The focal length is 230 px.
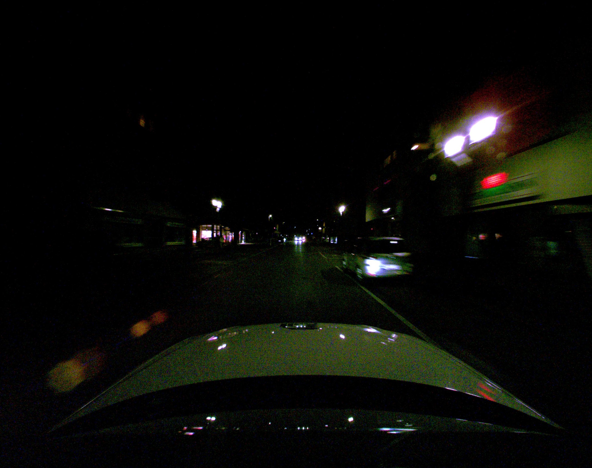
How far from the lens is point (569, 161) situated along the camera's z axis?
634cm

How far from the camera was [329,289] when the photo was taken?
6.64m

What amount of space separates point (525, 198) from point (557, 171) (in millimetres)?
1105

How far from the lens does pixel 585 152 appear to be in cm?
598

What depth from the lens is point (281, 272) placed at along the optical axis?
1005cm

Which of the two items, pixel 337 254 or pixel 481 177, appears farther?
pixel 337 254

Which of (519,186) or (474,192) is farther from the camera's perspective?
(474,192)

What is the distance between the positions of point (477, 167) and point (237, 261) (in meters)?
12.9

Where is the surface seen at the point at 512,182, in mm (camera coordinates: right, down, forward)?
(7310, -1693, 7805)

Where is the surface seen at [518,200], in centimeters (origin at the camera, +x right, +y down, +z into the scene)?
(747, -110, 775)

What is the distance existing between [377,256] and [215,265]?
28.3ft

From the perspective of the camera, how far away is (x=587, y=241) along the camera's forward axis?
6.26 metres

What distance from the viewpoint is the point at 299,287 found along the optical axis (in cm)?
691

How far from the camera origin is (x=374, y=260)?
7.07 meters

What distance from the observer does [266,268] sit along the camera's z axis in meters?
11.3

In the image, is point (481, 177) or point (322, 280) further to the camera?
point (481, 177)

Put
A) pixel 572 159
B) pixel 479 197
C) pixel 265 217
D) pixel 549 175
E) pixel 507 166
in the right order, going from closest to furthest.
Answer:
1. pixel 572 159
2. pixel 549 175
3. pixel 507 166
4. pixel 479 197
5. pixel 265 217

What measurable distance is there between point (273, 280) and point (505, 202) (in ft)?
28.5

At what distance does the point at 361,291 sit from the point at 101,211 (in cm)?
1677

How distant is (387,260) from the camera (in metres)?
7.02

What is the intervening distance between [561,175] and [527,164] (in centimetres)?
113

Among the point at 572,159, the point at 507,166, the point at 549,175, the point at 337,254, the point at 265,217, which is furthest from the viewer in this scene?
the point at 265,217

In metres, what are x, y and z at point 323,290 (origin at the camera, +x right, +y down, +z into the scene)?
(0.79, 1.59, 6.50)
